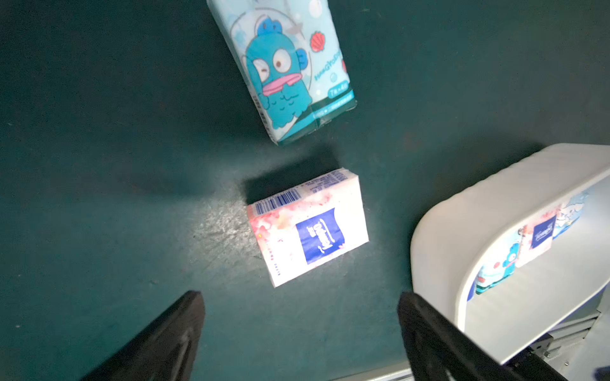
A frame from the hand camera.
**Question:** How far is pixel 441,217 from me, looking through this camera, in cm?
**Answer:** about 18.4 centimeters

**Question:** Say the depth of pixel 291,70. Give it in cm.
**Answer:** about 10.3 centimeters

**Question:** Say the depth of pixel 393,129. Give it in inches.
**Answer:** about 6.4 inches

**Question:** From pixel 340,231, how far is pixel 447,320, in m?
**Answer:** about 0.071 meters

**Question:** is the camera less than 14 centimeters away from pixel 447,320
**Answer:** yes

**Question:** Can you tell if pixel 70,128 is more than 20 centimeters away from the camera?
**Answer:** no

